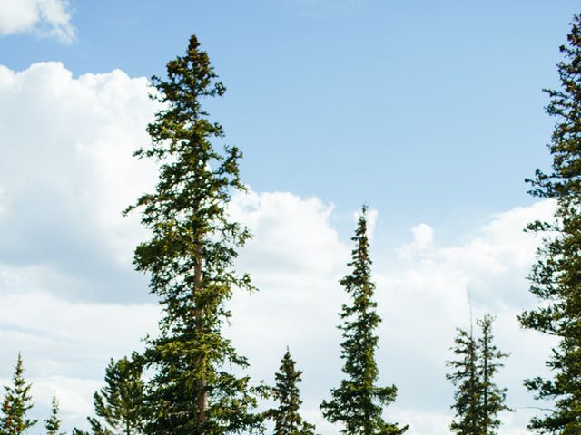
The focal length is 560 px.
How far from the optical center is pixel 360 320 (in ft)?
103

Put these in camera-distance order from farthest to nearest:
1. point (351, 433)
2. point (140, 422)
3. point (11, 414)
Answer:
point (11, 414) → point (351, 433) → point (140, 422)

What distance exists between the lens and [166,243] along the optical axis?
18188mm

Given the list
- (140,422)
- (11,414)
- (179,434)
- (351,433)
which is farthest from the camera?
(11,414)

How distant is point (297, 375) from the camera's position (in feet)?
117

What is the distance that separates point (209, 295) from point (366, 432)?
53.6 feet

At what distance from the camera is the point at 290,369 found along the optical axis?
116 feet

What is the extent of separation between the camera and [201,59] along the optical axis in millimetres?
20531

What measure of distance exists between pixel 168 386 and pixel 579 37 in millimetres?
19629

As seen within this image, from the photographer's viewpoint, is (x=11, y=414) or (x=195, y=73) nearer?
(x=195, y=73)

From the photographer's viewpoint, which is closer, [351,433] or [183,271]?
[183,271]

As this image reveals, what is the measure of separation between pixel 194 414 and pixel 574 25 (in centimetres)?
1983

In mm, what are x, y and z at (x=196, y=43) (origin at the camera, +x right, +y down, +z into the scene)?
(-3452, -6421, 20719)

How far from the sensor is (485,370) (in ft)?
122

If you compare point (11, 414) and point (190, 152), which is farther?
point (11, 414)

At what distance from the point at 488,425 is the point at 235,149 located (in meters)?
27.1

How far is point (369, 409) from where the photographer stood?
30.2 meters

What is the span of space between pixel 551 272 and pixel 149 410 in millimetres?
14686

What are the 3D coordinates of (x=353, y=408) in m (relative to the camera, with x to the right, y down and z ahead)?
(3.40, 10.31, 30.42)

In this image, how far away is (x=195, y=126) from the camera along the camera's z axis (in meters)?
19.7

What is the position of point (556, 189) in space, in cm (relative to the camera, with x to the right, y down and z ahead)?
(983, -103, 2088)

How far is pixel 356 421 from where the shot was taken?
3003 centimetres

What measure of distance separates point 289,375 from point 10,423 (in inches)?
1049
